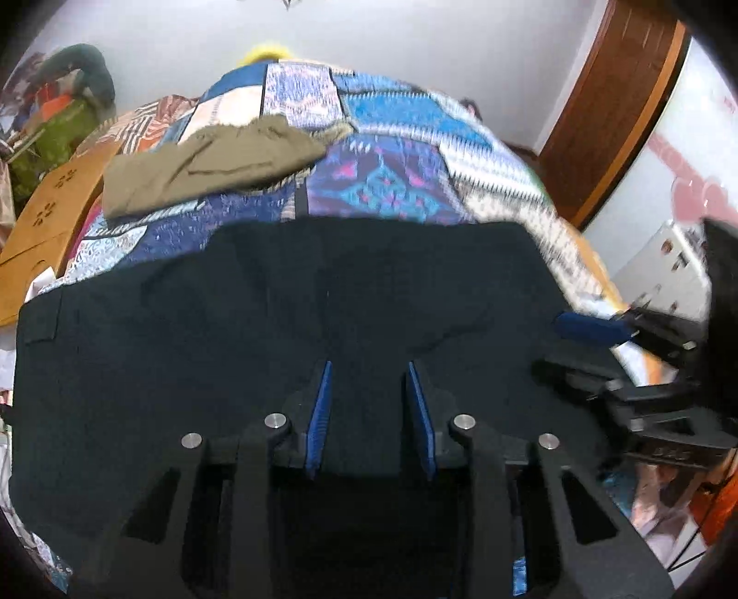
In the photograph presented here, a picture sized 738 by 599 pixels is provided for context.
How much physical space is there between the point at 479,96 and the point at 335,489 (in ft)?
6.876

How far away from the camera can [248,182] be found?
1.007ft

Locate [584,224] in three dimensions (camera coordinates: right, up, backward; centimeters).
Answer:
(110.9, 37.7, -112.0)

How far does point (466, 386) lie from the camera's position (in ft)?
0.420

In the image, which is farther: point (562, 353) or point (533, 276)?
point (533, 276)

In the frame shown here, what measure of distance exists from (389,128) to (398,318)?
0.334m

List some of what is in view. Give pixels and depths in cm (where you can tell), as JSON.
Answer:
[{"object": "wooden board", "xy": [50, 216]}, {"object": "patchwork bedspread", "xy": [392, 152], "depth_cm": 33.1}]

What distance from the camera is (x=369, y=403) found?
117 mm

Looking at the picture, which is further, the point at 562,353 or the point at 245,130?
the point at 245,130

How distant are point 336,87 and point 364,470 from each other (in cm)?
70.6

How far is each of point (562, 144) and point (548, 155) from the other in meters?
0.186

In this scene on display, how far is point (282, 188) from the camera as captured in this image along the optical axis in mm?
318

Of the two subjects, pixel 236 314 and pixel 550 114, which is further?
pixel 550 114

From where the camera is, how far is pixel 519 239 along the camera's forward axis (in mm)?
203

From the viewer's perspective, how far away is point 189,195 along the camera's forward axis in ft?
0.910

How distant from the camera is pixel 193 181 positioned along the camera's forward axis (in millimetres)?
284

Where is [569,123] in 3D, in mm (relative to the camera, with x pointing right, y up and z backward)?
(1522, 1322, -1436)

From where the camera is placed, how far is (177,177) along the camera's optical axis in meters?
0.279
